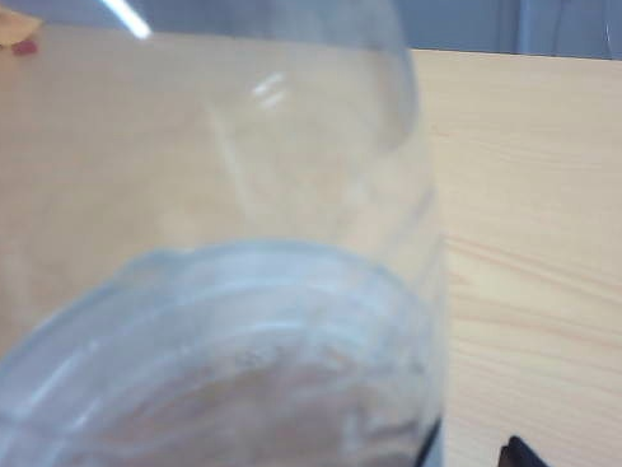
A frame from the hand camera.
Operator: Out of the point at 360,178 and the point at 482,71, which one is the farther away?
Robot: The point at 482,71
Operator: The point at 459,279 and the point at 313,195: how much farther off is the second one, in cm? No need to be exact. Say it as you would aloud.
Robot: Seven centimetres
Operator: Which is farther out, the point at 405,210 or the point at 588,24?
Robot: The point at 588,24
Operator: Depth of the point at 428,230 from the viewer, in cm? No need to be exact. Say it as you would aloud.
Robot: Thirty-three centimetres
